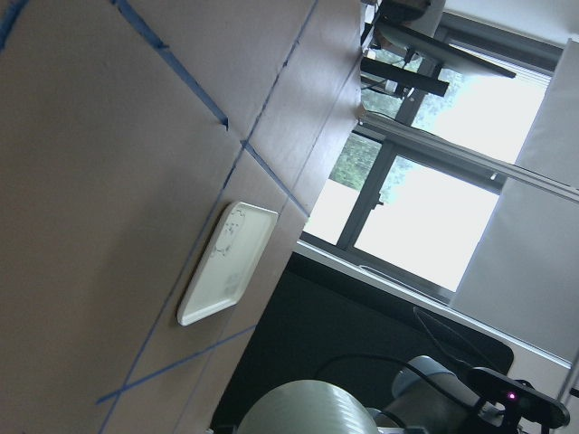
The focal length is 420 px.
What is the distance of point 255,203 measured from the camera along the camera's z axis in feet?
2.380

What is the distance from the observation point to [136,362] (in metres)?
0.555

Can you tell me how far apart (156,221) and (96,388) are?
21.4cm

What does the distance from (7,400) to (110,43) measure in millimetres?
308

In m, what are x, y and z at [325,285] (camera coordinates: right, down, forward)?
(0.181, 0.338, 2.163)

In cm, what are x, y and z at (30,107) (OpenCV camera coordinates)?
(-16.2, -7.0, 26.1)

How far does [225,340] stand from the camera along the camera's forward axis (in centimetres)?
92.3

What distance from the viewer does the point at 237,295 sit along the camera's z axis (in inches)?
33.54

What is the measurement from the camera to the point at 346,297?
2.108 meters

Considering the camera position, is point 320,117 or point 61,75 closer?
point 61,75

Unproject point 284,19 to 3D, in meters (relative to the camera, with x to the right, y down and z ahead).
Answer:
(-0.007, -0.253, 0.531)

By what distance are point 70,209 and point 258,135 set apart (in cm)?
32.8

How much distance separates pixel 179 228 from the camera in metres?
0.510

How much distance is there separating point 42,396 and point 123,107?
28.6 cm

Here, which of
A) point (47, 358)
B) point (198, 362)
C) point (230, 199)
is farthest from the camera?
point (198, 362)

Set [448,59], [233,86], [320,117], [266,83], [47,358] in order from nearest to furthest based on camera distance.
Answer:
[47,358]
[233,86]
[266,83]
[320,117]
[448,59]

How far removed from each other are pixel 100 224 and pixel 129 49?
15.1cm

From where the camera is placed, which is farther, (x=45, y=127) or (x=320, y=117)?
(x=320, y=117)

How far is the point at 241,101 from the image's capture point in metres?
0.517

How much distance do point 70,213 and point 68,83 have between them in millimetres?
105

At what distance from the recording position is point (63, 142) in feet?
0.974

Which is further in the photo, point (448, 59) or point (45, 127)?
point (448, 59)

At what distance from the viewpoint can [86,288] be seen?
0.391 m
